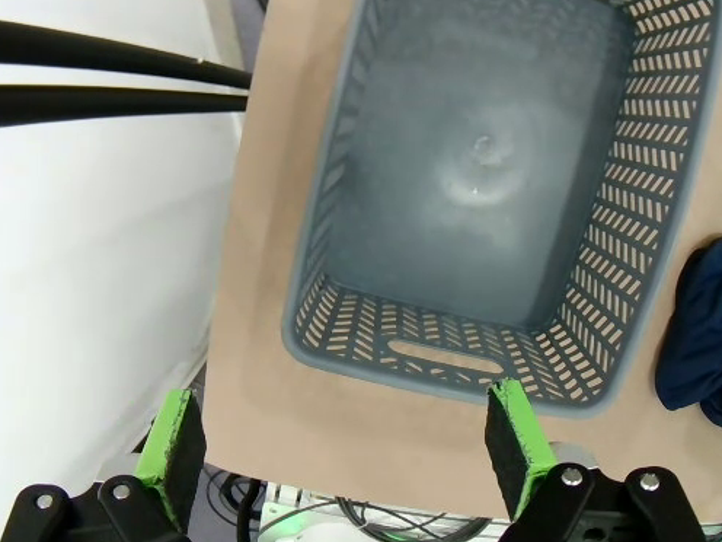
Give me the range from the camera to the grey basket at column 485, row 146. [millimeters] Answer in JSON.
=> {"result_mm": 396}
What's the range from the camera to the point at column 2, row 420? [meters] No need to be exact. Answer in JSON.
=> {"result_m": 0.47}
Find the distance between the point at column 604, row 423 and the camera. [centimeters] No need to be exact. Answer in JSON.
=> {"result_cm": 47}
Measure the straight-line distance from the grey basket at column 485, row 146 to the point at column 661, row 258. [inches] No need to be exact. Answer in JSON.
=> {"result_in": 6}
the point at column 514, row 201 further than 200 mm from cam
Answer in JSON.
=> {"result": true}
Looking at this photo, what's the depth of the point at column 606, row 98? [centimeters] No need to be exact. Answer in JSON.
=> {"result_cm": 38}
